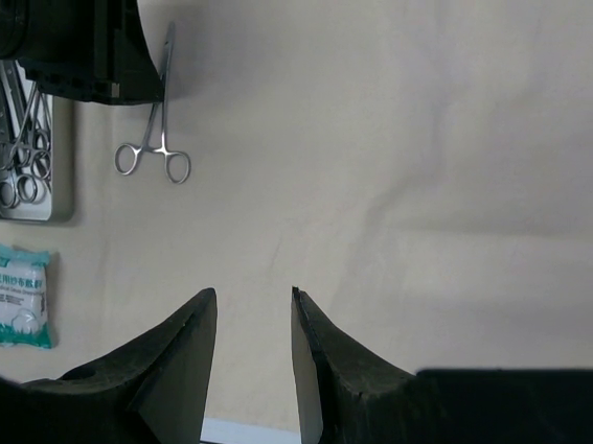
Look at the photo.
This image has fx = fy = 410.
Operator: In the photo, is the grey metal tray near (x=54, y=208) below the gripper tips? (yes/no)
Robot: No.
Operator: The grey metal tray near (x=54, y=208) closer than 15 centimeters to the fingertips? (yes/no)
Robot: No.
